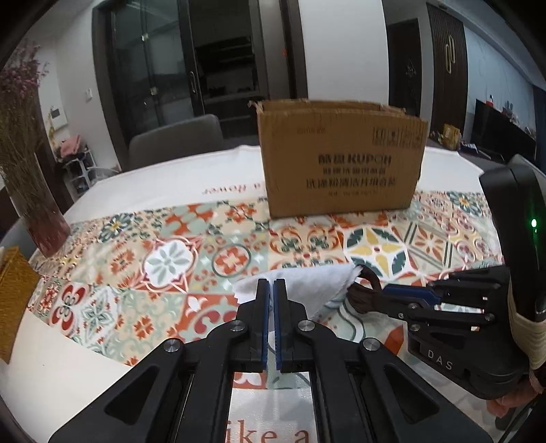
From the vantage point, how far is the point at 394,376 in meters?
0.047

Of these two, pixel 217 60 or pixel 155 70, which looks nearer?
pixel 155 70

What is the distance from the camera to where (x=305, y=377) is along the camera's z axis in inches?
5.66

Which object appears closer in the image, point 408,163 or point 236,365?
point 236,365

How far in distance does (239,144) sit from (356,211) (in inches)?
115.30

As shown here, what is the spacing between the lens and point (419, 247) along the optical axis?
0.234 metres

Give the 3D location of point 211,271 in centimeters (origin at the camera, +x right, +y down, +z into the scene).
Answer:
(-7.2, 4.8, 24.5)

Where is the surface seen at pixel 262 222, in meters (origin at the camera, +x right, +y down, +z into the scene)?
(-0.011, -0.014, 0.308)

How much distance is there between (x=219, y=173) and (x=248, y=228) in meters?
0.225

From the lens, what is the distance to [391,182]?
261mm

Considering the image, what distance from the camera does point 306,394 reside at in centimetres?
13.2

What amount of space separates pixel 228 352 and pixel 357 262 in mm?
207

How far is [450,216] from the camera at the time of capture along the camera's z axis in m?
0.275

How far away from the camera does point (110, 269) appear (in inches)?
10.26

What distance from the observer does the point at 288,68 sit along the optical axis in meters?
1.143

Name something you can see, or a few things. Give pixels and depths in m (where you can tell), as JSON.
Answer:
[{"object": "box", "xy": [341, 160], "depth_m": 0.244}, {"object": "cord", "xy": [365, 296]}]

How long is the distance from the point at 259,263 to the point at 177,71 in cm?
160.1

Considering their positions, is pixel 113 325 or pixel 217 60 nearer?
pixel 113 325
